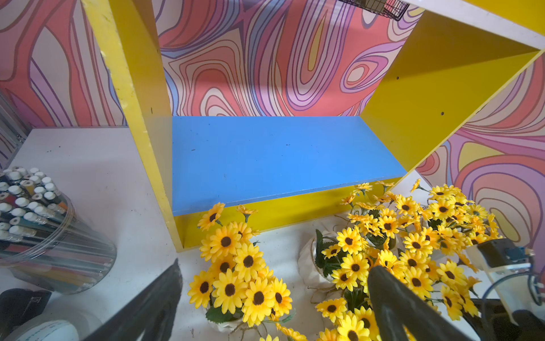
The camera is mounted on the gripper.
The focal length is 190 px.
does the gripper need to shift left to line up with the white pot near <311, 274> no
How far ahead along the tool axis is the white pot near <311, 274> from the TCP? Tell me briefly. The white pot near <311, 274>: 170 mm.
